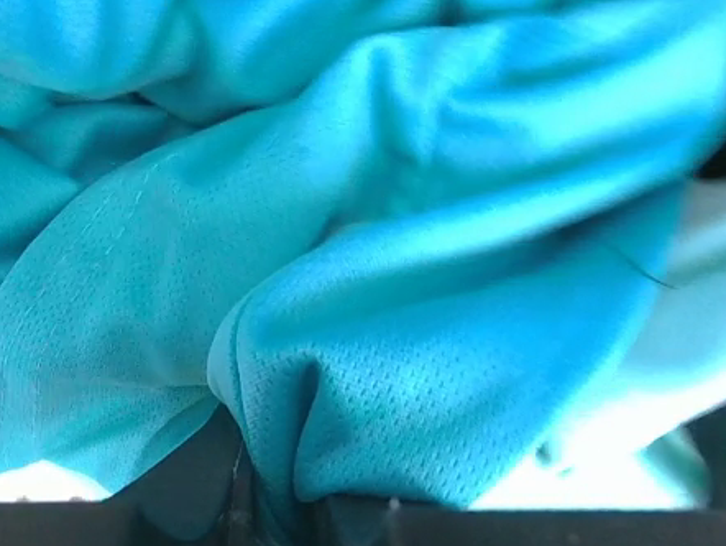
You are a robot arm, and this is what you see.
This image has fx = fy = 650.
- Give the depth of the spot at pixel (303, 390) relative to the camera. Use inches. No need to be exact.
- 3 in
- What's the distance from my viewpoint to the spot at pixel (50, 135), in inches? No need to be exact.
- 5 in
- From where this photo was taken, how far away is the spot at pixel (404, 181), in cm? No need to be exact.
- 11 cm
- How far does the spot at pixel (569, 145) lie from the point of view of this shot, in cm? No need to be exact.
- 11 cm
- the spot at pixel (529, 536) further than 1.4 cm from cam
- yes
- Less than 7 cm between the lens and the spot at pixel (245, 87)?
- no
